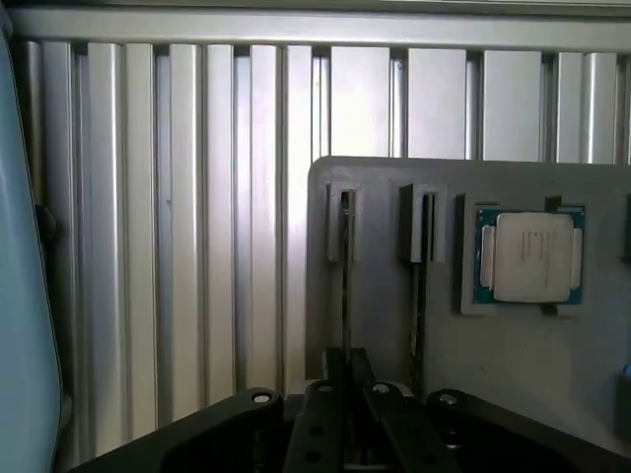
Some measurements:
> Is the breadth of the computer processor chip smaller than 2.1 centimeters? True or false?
False
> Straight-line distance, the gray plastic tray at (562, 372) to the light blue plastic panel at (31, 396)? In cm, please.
25.1
